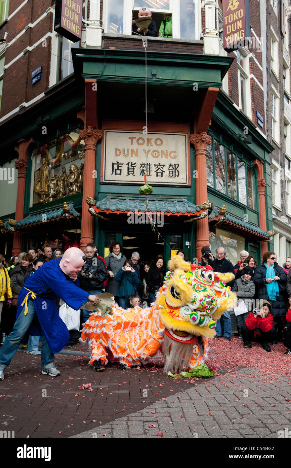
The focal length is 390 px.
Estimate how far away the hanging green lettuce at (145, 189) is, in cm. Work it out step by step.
Opposite edges: (138, 189), (153, 189)
Physical span: about 33.0 cm
Span in the image = 153 - 138 = 15 px
Depth = focal length * physical span / span in the image = 390 * 33.0 / 15 = 858.0 cm
